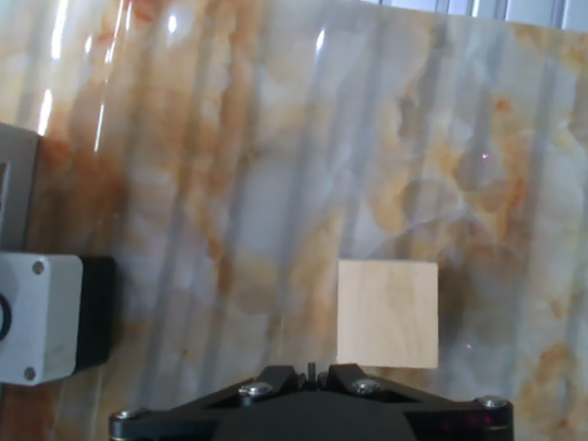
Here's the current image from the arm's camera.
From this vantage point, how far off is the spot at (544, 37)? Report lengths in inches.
15.2 inches
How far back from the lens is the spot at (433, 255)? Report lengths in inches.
15.3 inches
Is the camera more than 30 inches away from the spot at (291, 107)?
no
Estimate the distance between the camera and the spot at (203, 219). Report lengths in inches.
15.8 inches
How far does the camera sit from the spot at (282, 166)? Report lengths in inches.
15.6 inches
